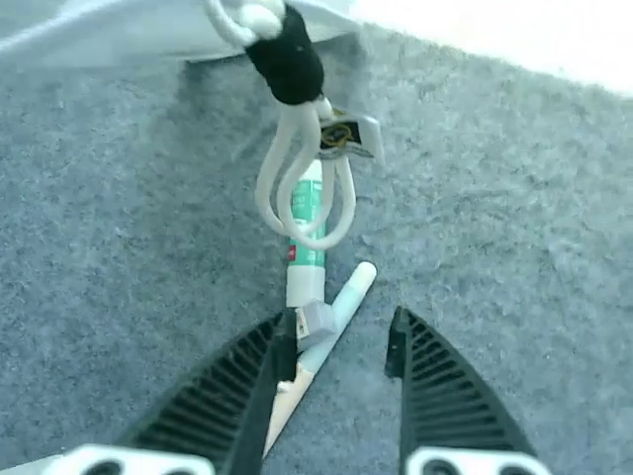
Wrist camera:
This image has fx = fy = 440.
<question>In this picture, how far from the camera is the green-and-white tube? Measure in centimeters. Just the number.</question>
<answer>23.0</answer>
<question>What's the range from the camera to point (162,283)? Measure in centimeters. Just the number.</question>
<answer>26.7</answer>
